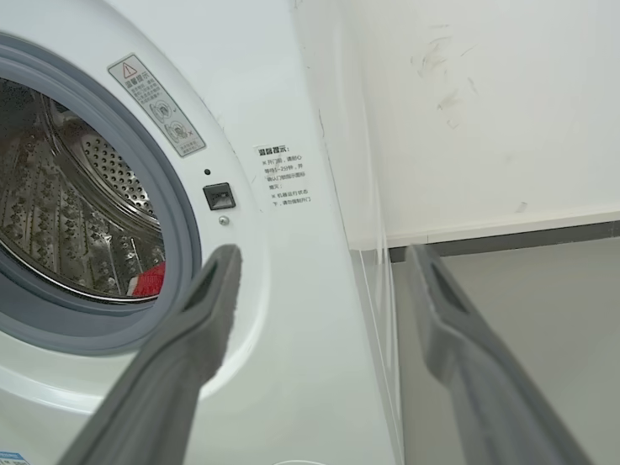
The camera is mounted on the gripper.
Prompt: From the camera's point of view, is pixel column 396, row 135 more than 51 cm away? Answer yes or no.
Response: Yes

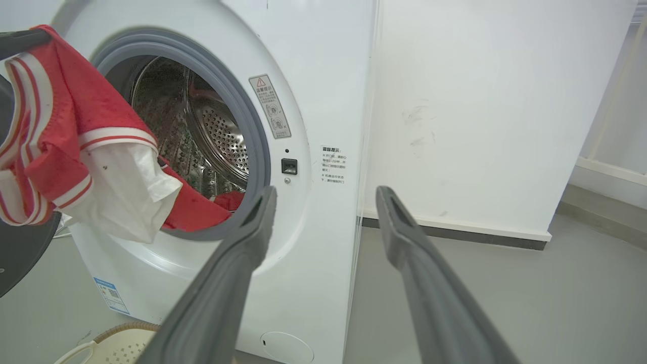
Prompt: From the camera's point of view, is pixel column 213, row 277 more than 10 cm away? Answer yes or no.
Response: No

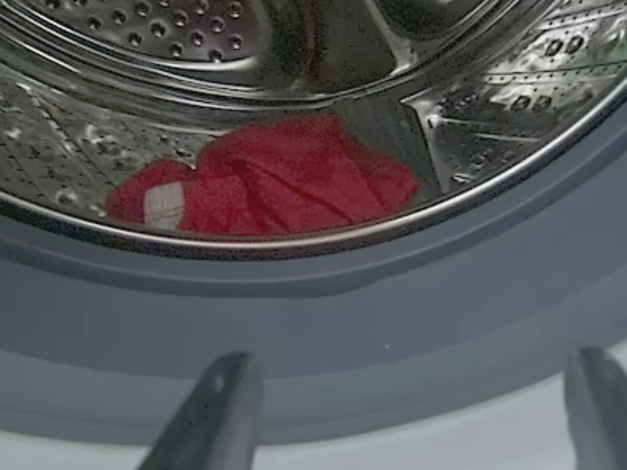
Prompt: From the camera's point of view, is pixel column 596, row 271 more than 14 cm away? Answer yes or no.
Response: Yes

